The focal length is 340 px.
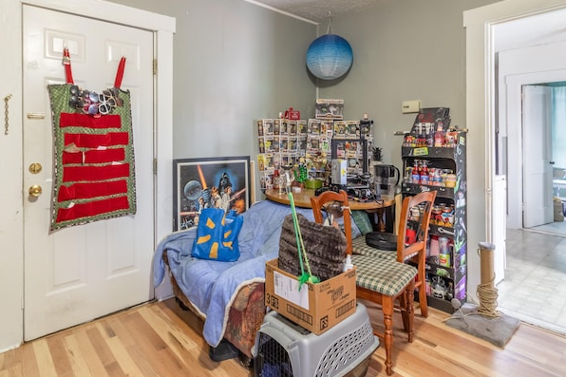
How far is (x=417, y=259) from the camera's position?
2.40 m

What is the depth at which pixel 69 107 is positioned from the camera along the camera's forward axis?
6.94ft

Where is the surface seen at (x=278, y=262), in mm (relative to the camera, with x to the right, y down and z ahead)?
(-21, 367, 1680)

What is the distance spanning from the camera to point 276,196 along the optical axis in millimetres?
2752

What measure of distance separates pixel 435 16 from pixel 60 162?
9.47 feet

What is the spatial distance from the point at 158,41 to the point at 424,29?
2077 mm

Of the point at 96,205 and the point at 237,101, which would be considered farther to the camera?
the point at 237,101

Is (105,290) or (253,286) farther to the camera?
(105,290)

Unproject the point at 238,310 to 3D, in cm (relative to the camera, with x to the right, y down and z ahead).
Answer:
(-24, 65, 182)

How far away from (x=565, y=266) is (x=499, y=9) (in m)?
2.57

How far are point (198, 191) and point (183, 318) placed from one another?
96 centimetres

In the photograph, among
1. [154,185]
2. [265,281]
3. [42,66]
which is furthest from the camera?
[154,185]

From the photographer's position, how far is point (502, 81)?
4.70 metres

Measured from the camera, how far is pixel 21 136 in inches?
79.5

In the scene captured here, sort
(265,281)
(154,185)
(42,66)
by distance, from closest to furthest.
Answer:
(265,281), (42,66), (154,185)

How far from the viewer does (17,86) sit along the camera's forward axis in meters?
1.99

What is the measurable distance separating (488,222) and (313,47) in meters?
2.10

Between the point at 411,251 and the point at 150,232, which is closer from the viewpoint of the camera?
the point at 411,251

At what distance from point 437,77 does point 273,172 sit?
1583 millimetres

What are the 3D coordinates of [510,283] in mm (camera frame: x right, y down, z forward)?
(1969, 822, 2922)

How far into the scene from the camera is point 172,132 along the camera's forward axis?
102 inches

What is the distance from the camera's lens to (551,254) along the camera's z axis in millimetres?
3662

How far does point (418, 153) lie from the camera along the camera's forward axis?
8.20ft
